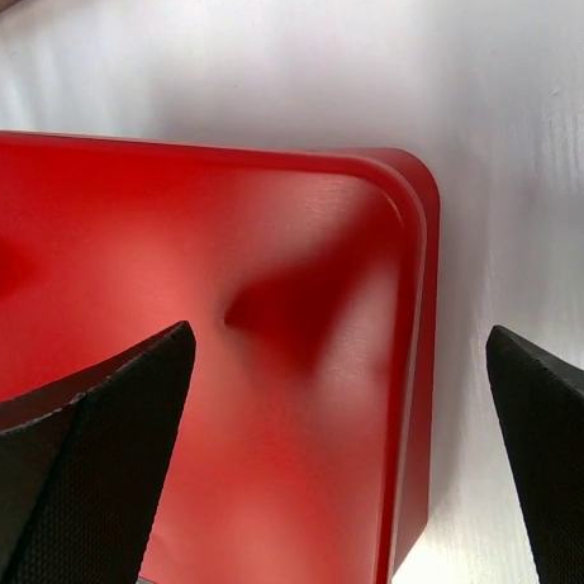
the shallow red tray near (293, 257) left or right of hand:
left
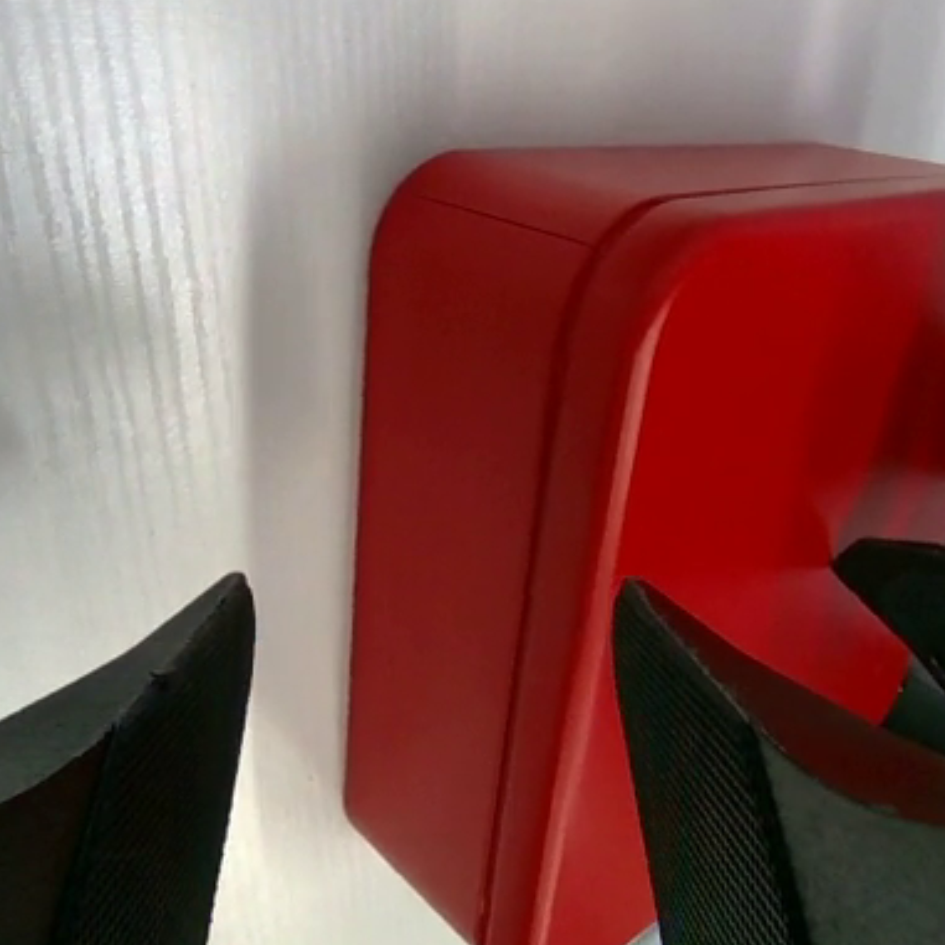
the gridded red box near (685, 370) left or right of hand:
right
